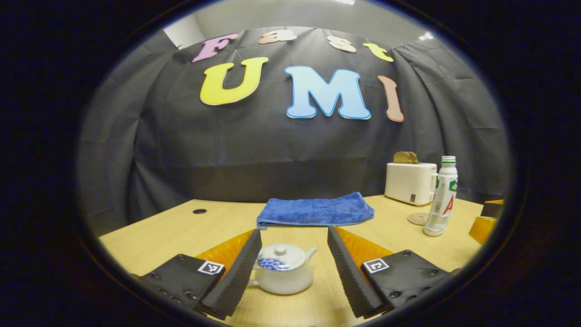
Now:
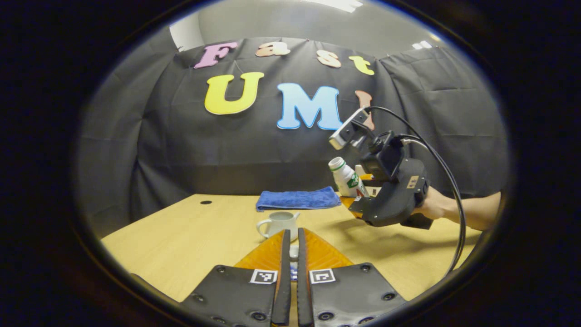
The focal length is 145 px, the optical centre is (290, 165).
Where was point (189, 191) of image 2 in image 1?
[186, 196]
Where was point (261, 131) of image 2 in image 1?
[266, 122]
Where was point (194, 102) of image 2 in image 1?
[189, 95]
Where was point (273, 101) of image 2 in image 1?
[281, 87]
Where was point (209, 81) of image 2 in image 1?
[206, 71]
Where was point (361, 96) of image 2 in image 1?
[386, 81]
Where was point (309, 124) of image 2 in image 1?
[328, 112]
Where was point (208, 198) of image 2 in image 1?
[204, 205]
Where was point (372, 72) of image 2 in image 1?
[391, 59]
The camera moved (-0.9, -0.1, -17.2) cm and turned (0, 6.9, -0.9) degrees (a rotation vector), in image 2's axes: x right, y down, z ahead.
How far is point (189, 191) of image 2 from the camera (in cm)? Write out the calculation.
Match in image 1: (186, 196)
Lens distortion: too large to triangulate
Depth by eye ≈ 70.3 cm
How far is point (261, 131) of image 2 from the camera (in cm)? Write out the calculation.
Match in image 1: (266, 122)
Lens distortion: too large to triangulate
Depth by eye ≈ 71.7 cm
